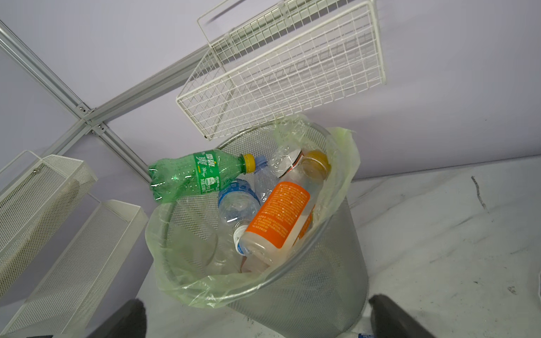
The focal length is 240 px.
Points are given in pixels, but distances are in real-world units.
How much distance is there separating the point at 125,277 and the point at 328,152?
0.700 m

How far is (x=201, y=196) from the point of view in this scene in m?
0.408

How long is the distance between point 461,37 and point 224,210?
0.426 metres

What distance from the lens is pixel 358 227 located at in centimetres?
51.3

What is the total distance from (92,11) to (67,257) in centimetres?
53.0

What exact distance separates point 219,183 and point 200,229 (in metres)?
0.094

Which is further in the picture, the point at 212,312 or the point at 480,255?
the point at 212,312

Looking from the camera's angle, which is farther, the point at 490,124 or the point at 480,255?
the point at 490,124

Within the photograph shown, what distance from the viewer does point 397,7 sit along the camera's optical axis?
36.3cm

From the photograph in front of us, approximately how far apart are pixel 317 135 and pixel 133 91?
451mm

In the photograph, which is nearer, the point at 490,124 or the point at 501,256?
the point at 501,256

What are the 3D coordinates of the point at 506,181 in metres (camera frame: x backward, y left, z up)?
(-0.451, -0.420, -0.021)

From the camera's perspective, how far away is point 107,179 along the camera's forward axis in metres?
0.687

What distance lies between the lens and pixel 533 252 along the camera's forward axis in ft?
1.226

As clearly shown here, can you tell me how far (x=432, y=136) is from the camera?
0.496 meters

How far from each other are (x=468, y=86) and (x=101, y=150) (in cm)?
88.2

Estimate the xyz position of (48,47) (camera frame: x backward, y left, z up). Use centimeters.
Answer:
(-52.4, 52.2, 26.6)

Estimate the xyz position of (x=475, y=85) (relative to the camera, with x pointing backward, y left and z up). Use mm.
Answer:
(-417, -337, 129)

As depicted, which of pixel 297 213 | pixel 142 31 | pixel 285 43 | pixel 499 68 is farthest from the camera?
pixel 142 31

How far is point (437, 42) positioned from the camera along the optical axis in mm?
387

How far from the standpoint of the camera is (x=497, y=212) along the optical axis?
0.426m

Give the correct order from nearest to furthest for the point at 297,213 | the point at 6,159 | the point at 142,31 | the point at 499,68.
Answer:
the point at 297,213 < the point at 499,68 < the point at 142,31 < the point at 6,159

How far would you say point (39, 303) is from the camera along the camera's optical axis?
1.613ft
